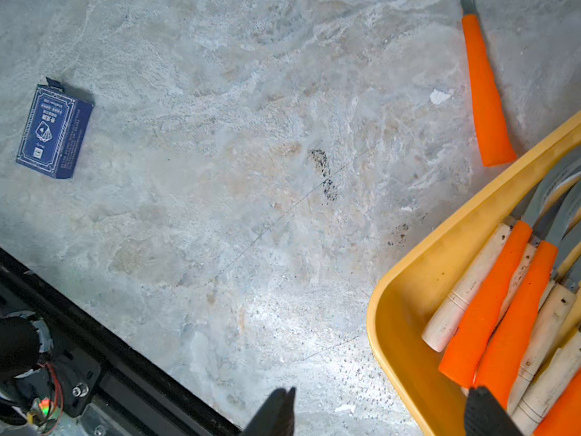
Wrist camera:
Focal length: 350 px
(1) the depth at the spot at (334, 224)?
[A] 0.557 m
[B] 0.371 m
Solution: B
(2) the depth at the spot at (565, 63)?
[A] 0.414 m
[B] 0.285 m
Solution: B
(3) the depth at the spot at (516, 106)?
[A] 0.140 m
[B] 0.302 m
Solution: B
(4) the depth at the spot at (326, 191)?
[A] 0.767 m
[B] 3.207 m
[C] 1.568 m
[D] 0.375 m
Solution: D
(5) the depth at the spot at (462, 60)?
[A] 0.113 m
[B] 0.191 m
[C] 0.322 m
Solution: C
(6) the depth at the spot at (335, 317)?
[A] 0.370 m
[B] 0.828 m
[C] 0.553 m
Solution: A
